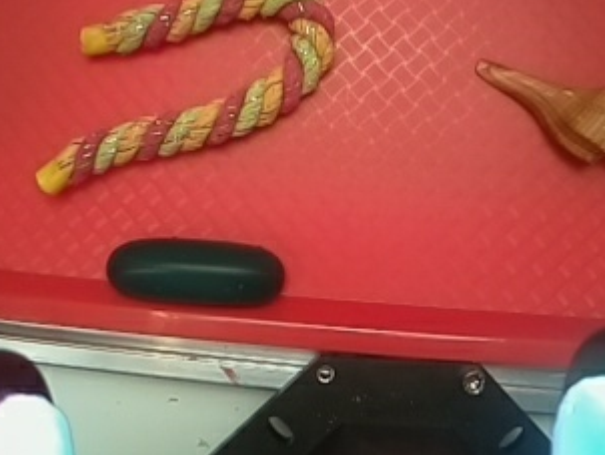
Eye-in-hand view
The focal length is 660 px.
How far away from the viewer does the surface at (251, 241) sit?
29.0 centimeters.

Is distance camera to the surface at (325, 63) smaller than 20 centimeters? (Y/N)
N.

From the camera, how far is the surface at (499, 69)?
28.4 centimeters.

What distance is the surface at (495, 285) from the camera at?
28.9 centimeters.

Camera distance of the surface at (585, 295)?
28.9 centimeters.

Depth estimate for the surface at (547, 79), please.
28.8 centimeters.

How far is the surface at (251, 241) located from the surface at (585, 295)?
14.7 centimeters.

